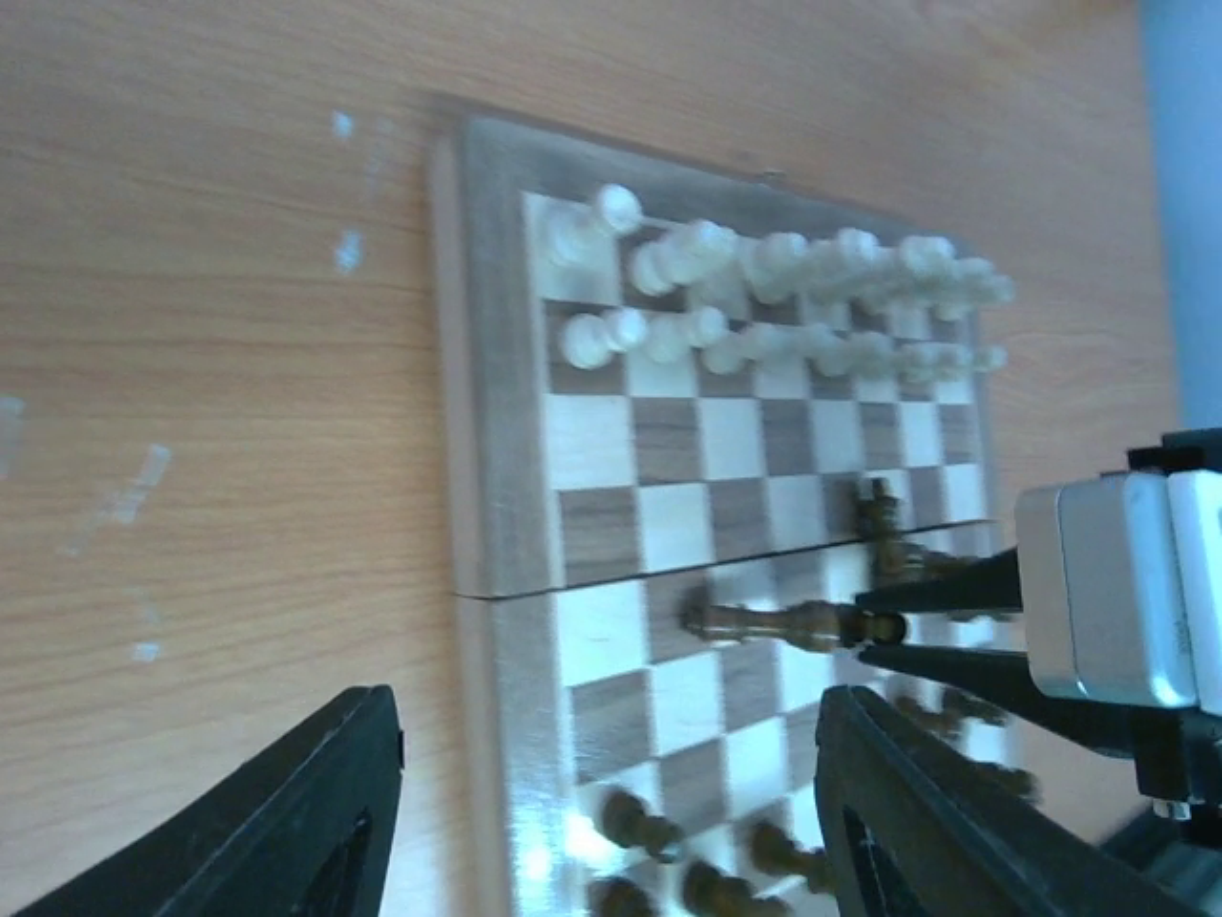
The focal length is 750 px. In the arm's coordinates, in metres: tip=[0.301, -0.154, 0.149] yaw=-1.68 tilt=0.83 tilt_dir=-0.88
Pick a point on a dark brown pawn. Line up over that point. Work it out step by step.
Dark brown pawn: at (631, 826)
Where the gripper would land: (307, 636)
Gap right in the image ~ 0.085 m
Gap up in the image ~ -0.057 m
Image right, in the arm's axes = (cos(yaw), sin(yaw)) = (cos(-1.68), sin(-1.68)) = (-0.109, -0.994)
Image up, in the arm's axes = (-sin(yaw), cos(yaw)) = (0.994, -0.109)
Move = gap right * image right + gap up * image up = 0.085 * (-0.109, -0.994) + (-0.057) * (0.994, -0.109) = (-0.066, -0.078) m
New position = tip + move = (0.301, -0.154) + (-0.066, -0.078) = (0.235, -0.232) m
Distance to move = sqrt((-0.066)**2 + (-0.078)**2) = 0.102 m
Already lined up (within 0.02 m)? 0.102 >= 0.02, so no
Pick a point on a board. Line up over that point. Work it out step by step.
Board: at (625, 486)
Where the gripper would land: (307, 636)
Gap right in the image ~ 0.090 m
Gap up in the image ~ 0.044 m
Image right, in the arm's axes = (cos(yaw), sin(yaw)) = (cos(-1.68), sin(-1.68)) = (-0.109, -0.994)
Image up, in the arm's axes = (-sin(yaw), cos(yaw)) = (0.994, -0.109)
Move = gap right * image right + gap up * image up = 0.090 * (-0.109, -0.994) + 0.044 * (0.994, -0.109) = (0.034, -0.094) m
New position = tip + move = (0.301, -0.154) + (0.034, -0.094) = (0.335, -0.248) m
Distance to move = sqrt(0.034**2 + (-0.094)**2) = 0.100 m
Already lined up (within 0.02 m)? 0.100 >= 0.02, so no
